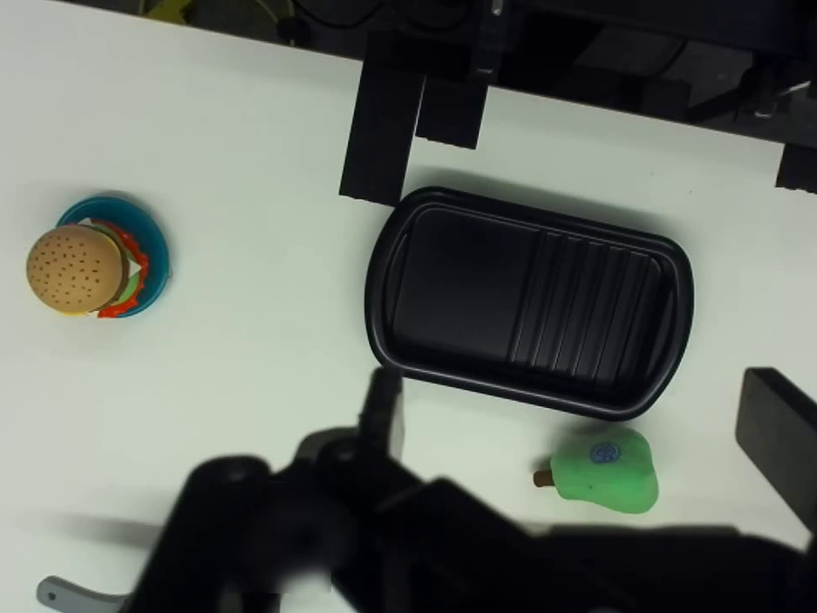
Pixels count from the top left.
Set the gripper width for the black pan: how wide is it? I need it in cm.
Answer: 15.8 centimetres
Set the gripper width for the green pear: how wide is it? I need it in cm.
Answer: 8.4 centimetres
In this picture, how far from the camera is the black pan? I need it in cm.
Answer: 52.5 centimetres
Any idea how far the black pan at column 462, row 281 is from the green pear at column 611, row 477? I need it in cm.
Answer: 19.7 centimetres
